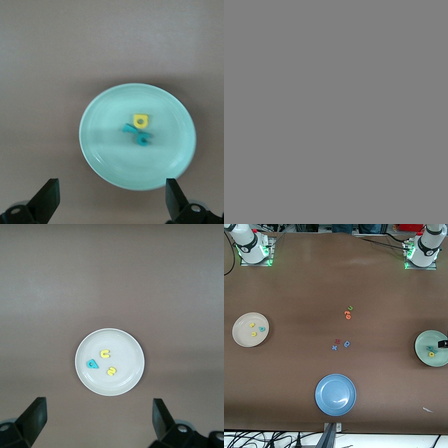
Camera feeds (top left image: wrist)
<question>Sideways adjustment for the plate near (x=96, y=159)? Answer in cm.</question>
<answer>4.3 cm to the left.</answer>
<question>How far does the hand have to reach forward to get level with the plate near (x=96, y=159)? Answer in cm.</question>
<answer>Approximately 16.8 cm.</answer>
